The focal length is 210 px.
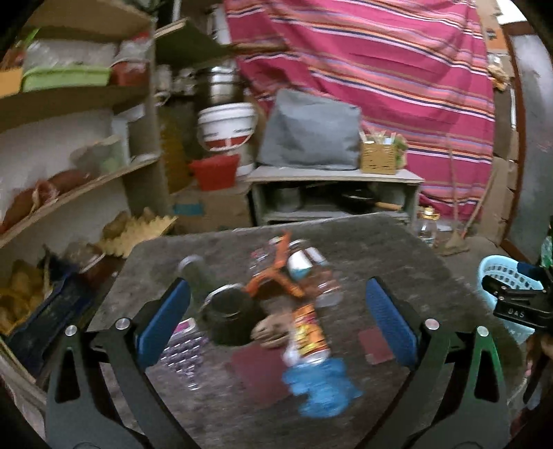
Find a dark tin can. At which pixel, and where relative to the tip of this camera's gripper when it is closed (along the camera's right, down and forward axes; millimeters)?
(228, 311), offset (-56, 73, 100)

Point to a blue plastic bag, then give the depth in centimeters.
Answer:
[321,383], 12.6 centimeters

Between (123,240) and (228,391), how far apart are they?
72.5 centimetres

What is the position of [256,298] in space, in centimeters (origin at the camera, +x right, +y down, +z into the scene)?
(-3.3, 12.9, 33.7)

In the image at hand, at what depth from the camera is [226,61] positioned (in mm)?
1007

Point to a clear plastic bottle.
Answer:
(311, 273)

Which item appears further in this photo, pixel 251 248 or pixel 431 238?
pixel 431 238

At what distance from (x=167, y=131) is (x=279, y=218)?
666mm

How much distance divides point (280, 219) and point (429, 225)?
0.883 metres

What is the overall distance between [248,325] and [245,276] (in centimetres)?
15.4

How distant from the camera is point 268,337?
0.779ft

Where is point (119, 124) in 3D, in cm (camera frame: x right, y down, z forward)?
(-63.4, -38.6, 62.7)

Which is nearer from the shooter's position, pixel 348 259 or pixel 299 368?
pixel 299 368

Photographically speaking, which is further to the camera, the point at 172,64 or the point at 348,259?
the point at 172,64

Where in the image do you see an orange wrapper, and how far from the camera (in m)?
(277, 276), 0.321 m

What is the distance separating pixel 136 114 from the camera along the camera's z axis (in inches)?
25.66

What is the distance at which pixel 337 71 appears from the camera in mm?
936

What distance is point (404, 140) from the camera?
93.9 cm

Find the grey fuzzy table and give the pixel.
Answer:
(363, 249)

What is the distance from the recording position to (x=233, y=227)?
2.690 ft

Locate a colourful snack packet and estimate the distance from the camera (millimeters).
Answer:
[308, 332], 227 millimeters

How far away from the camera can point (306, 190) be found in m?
1.075

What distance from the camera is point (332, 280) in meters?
0.301
